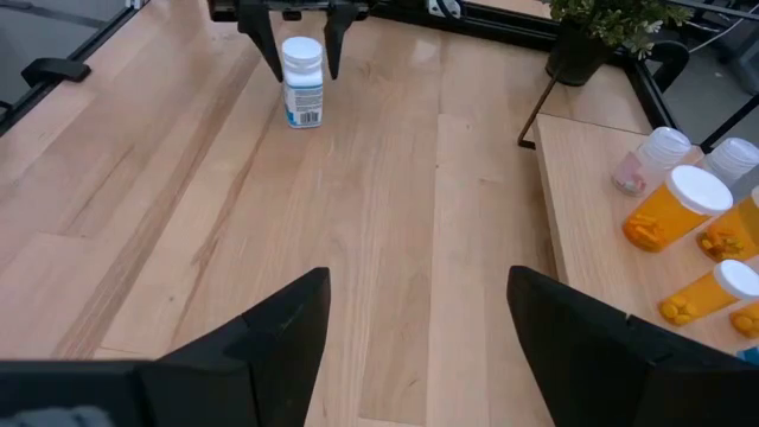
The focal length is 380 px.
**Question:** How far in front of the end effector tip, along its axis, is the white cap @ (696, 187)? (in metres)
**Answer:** 0.180 metres.

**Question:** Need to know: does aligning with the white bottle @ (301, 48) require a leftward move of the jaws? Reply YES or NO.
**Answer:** YES.

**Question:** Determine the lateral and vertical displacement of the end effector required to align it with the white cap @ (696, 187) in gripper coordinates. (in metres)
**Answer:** Right 0.227 metres and down 0.026 metres.

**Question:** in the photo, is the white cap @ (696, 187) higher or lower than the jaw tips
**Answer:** Higher.

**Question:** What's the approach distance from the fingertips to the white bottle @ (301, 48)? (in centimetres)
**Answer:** 30.9 centimetres.

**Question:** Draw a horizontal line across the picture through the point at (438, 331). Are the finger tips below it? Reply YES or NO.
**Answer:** NO.

